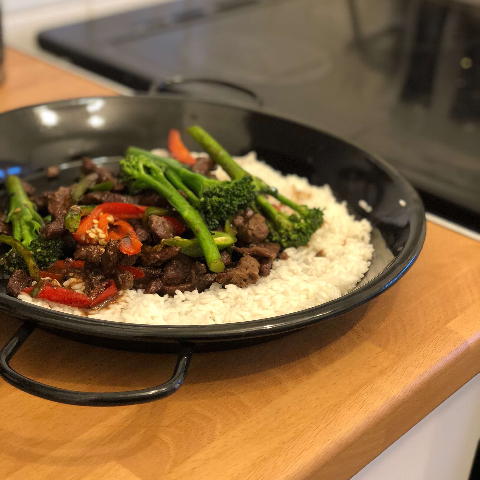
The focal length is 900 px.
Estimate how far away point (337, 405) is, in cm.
57.9
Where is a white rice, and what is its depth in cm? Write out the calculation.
Location: (272, 289)
Opposite edges: (25, 301), (371, 229)
Size in pixels = √((371 - 25)² + (301 - 229)²) = 353 px
Real size ≈ 24.9 cm
Distance = focal length · real size / size in pixels = 900 · 24.9 / 353 = 63.5 cm
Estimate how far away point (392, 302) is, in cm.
67.2
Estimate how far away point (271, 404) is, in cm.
57.9
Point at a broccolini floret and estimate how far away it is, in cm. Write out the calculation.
Location: (274, 218)
Opposite edges: (190, 127), (309, 238)
Size in pixels = √((309 - 190)² + (238 - 127)²) = 163 px
Real size ≈ 12.8 cm
Distance = focal length · real size / size in pixels = 900 · 12.8 / 163 = 70.7 cm
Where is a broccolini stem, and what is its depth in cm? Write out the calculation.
Location: (187, 217)
Opposite edges: (154, 169), (223, 268)
Size in pixels = √((223 - 154)² + (268 - 169)²) = 121 px
Real size ≈ 8.9 cm
Distance = focal length · real size / size in pixels = 900 · 8.9 / 121 = 66.2 cm
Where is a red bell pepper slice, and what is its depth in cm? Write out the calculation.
Location: (106, 211)
Opposite edges: (73, 234), (141, 205)
Size in pixels = √((141 - 73)² + (234 - 205)²) = 74 px
Real size ≈ 5.5 cm
Distance = focal length · real size / size in pixels = 900 · 5.5 / 74 = 66.9 cm
